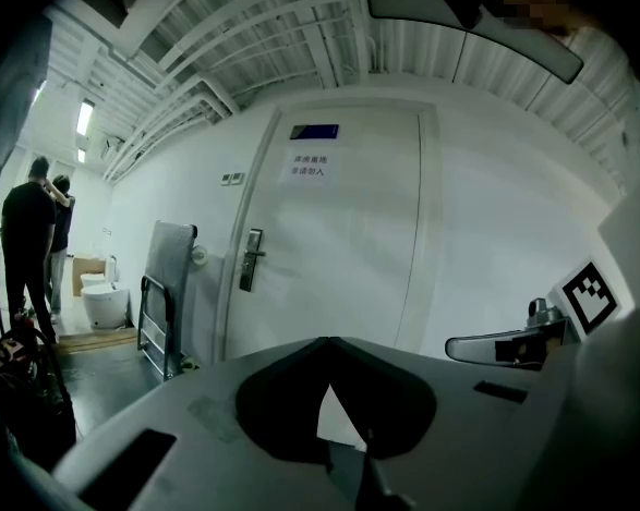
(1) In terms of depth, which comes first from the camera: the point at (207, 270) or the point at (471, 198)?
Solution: point at (471, 198)
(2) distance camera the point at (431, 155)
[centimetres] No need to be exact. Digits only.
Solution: 66
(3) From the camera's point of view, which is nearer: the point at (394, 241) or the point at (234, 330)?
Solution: point at (394, 241)
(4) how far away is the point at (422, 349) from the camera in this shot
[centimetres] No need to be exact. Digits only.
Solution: 57
